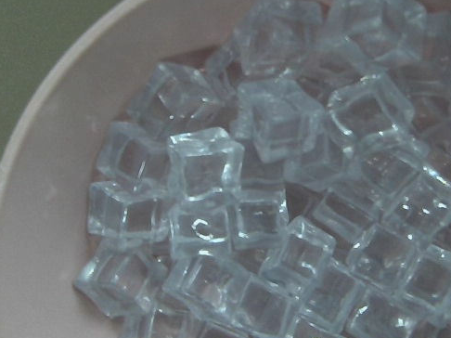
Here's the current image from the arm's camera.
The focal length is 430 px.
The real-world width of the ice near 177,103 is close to 2.6 cm.
